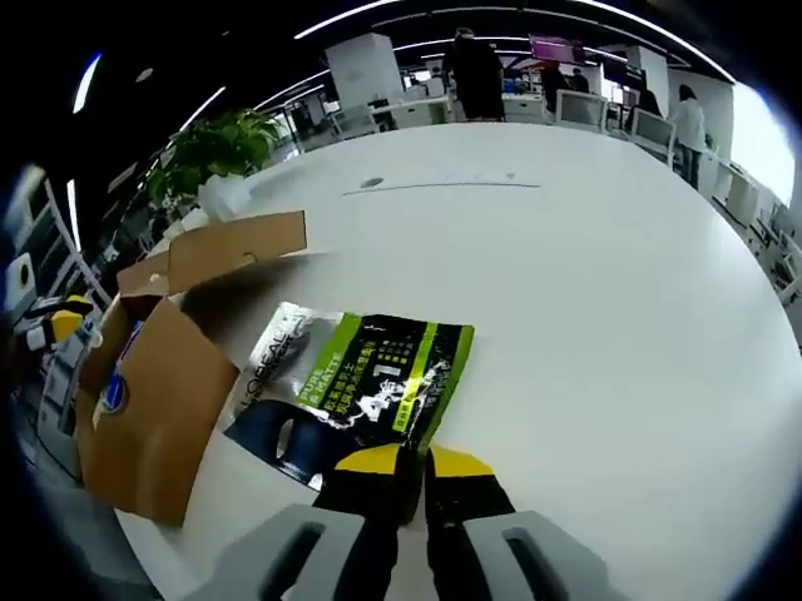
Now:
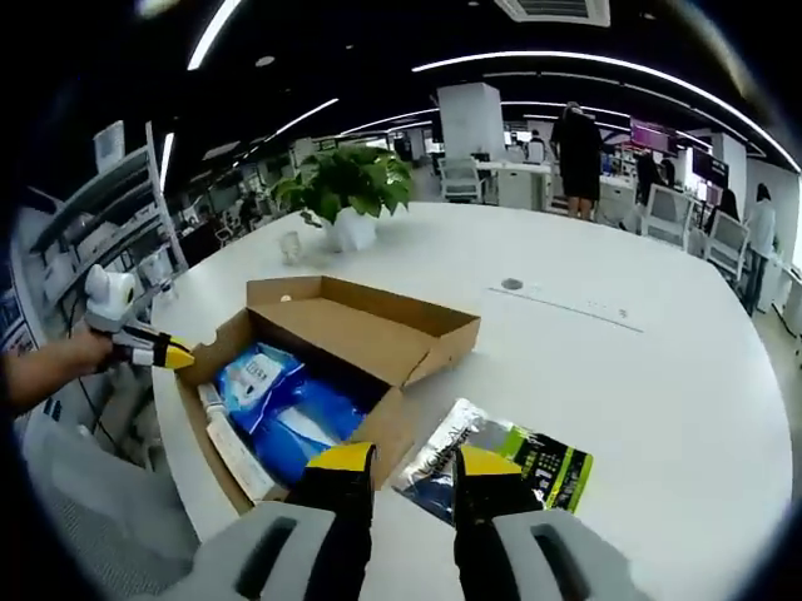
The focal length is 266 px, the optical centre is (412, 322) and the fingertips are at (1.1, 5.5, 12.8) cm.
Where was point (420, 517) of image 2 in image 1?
[244, 459]
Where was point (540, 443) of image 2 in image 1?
[379, 328]
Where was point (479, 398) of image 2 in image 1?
[309, 298]
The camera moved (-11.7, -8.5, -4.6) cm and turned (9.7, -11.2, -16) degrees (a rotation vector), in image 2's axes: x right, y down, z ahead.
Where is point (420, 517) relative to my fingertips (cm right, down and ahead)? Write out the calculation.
Match in image 1: (244, 459)
Lens distortion: too large to triangulate
Depth ~ 18.2 cm
Right of the camera ~ 0.7 cm
Down from the camera ~ 16.8 cm
From the fingertips = (right, down, depth) - fingertips = (0.7, 16.8, 18.2) - (1.1, 5.5, 12.8) = (-0.4, 11.3, 5.4) cm
Between the fingers? no
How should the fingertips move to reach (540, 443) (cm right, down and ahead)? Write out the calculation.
Match in image 1: (379, 328)
Lens distortion: too large to triangulate
Depth ~ 21.9 cm
Right of the camera ~ 12.6 cm
Down from the camera ~ 12.0 cm
From the fingertips = (right, down, depth) - fingertips = (12.6, 12.0, 21.9) - (1.1, 5.5, 12.8) = (11.5, 6.5, 9.1) cm
Between the fingers? no
